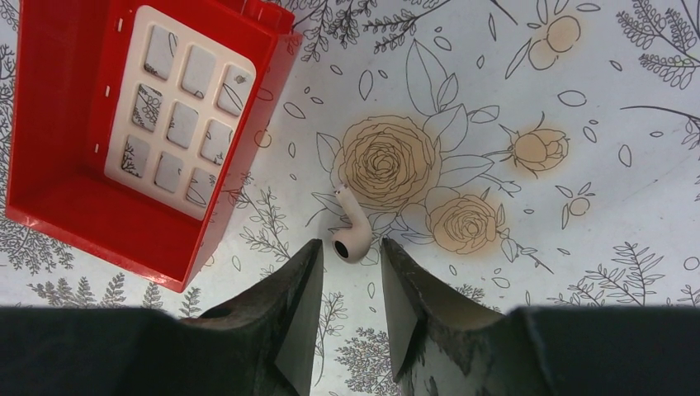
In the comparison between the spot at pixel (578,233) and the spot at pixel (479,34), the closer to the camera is the spot at pixel (479,34).
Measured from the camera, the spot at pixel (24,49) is 10 centimetres away.
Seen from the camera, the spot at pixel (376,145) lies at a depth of 13 centimetres.
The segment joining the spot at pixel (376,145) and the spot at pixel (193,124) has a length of 7 centimetres.
